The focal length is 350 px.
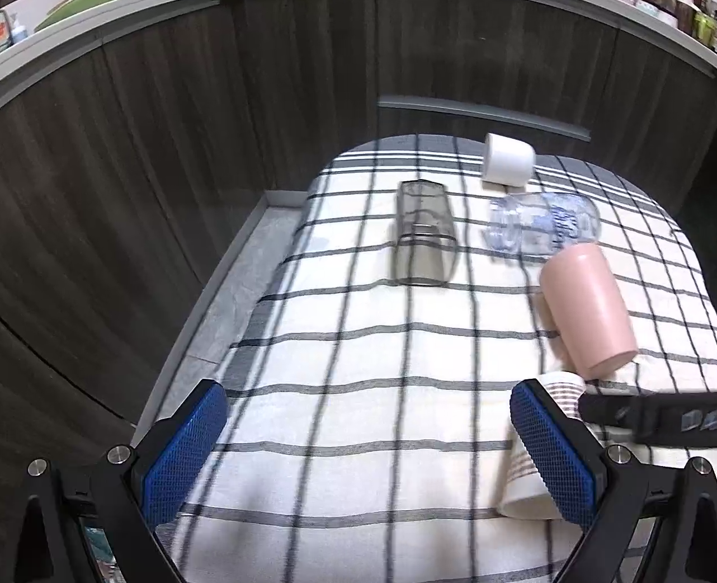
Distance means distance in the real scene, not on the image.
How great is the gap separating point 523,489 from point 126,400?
73.2cm

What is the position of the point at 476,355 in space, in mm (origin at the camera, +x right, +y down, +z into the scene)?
(101, 55, 280)

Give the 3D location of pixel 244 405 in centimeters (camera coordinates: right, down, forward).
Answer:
(-8.6, 8.6, 24.0)

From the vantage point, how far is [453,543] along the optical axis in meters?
0.179

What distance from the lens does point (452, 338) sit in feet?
0.956

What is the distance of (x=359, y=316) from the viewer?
0.309m

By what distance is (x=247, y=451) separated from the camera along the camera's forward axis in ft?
0.692

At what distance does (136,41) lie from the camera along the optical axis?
16.21 inches

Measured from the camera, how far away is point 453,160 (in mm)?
482

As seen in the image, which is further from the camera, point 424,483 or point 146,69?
point 146,69

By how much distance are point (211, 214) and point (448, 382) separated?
30.94 inches

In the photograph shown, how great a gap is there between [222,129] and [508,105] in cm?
75.1

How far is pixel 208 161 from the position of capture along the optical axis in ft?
2.525

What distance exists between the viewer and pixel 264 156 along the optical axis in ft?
3.351

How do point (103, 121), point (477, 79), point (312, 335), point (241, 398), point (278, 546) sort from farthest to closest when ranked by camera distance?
point (477, 79), point (103, 121), point (312, 335), point (241, 398), point (278, 546)

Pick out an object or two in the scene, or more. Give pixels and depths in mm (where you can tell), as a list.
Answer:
- white cup (508, 160): 390 mm
- grey glass (422, 235)
- clear jar (540, 229)

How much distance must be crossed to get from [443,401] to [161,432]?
21.9 cm

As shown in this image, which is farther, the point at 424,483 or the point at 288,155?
the point at 288,155
